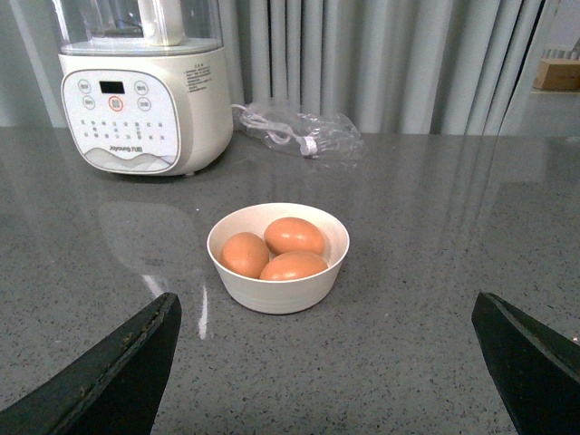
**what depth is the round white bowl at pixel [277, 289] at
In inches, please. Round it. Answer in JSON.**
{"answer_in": 10}

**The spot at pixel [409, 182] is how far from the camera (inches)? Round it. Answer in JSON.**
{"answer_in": 20}

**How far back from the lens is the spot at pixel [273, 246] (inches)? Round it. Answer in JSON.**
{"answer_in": 13}

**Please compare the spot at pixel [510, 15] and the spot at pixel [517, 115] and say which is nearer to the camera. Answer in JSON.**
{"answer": "spot at pixel [510, 15]"}

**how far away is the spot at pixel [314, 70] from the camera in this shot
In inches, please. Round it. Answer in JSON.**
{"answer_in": 26}

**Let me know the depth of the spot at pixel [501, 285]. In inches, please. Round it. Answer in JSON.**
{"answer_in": 13}

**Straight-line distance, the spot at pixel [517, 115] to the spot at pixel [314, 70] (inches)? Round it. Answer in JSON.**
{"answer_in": 16}

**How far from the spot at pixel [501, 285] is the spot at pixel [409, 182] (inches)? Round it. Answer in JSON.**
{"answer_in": 9}

